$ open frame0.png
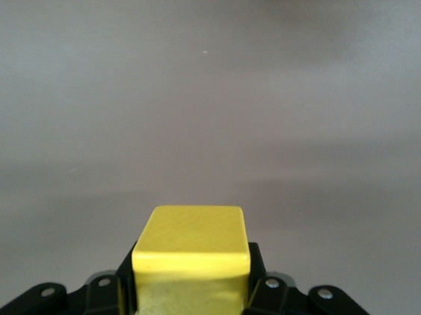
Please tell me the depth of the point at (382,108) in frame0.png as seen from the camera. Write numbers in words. Three hundred thirty-nine millimetres
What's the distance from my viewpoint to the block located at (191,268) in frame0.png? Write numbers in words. One hundred twenty-three millimetres
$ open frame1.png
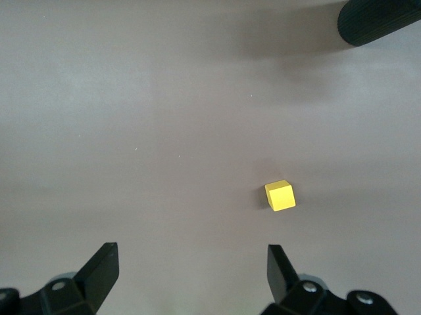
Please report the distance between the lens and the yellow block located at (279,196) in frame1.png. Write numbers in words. Five hundred forty-one millimetres
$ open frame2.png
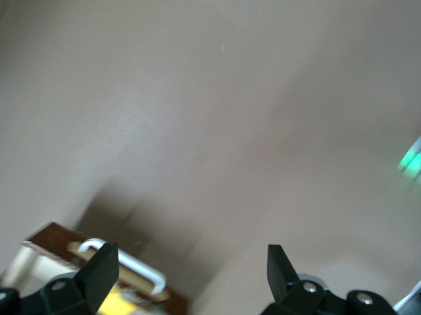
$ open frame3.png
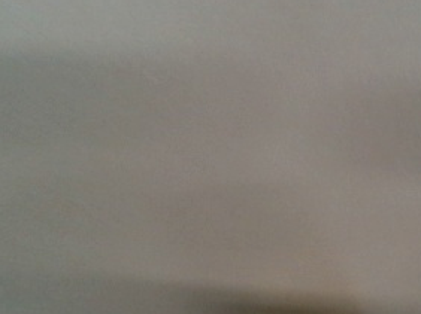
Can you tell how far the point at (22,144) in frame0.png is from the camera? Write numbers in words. Three hundred forty-one millimetres
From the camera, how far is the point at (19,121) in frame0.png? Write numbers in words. Three hundred thirty-six millimetres
